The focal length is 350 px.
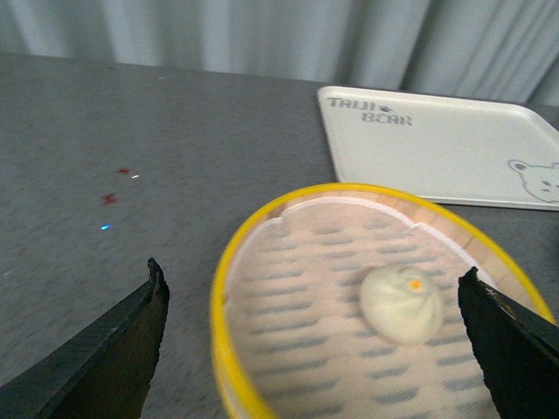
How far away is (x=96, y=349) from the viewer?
6.8 cm

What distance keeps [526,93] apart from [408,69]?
232mm

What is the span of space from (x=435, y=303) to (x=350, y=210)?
0.11m

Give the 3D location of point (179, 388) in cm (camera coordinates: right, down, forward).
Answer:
(-6.5, 11.4, 22.6)

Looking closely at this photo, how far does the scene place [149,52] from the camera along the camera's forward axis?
0.58m

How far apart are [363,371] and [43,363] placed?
19.7 centimetres

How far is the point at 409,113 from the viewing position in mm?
574

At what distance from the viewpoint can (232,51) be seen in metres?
0.59

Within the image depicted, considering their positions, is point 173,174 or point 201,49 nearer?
point 173,174

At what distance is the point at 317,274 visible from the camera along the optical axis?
0.27 m

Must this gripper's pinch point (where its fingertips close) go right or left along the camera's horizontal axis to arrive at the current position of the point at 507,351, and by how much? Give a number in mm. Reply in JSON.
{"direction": "right", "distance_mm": 45}

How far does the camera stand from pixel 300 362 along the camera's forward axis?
0.22m

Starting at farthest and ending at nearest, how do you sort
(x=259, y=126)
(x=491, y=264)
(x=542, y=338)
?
(x=259, y=126), (x=491, y=264), (x=542, y=338)

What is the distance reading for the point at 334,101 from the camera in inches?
22.61

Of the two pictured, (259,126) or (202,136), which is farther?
(259,126)

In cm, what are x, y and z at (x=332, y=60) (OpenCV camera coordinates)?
(9.4, -27.1, 61.1)

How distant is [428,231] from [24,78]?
0.60 meters

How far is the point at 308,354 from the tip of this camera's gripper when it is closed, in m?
0.14

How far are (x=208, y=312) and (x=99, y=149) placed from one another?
260mm

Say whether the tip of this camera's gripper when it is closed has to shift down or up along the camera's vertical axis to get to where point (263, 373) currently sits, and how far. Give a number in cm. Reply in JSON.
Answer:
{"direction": "down", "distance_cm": 7.5}

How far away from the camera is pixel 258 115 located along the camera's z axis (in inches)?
20.25

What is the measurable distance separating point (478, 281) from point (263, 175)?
32.4cm

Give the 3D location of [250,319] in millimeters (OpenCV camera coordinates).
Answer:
(-20, 71, 236)

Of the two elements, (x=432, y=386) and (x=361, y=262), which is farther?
(x=361, y=262)

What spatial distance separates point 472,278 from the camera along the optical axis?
0.10 metres

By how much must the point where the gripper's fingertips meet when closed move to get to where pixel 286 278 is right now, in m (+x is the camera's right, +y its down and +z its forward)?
(-0.003, 0.027, 0.165)

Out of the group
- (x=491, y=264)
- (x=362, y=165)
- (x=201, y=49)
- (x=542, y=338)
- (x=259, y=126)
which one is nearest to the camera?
(x=542, y=338)
